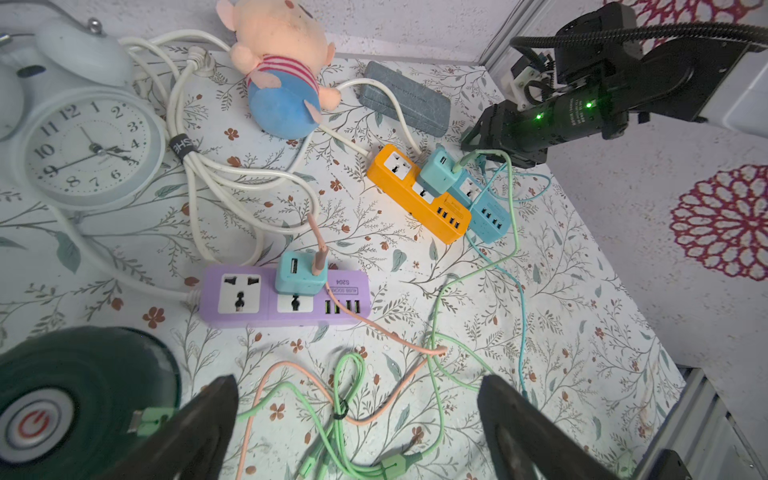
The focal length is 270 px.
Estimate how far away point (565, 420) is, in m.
0.34
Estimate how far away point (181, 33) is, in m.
0.32
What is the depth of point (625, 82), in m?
0.27
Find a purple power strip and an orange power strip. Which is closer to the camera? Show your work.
Purple power strip: at (241, 301), depth ≈ 23.7 cm
Orange power strip: at (441, 214), depth ≈ 36.5 cm
Comparison: 23.7 < 36.5
Closer to the camera: purple power strip
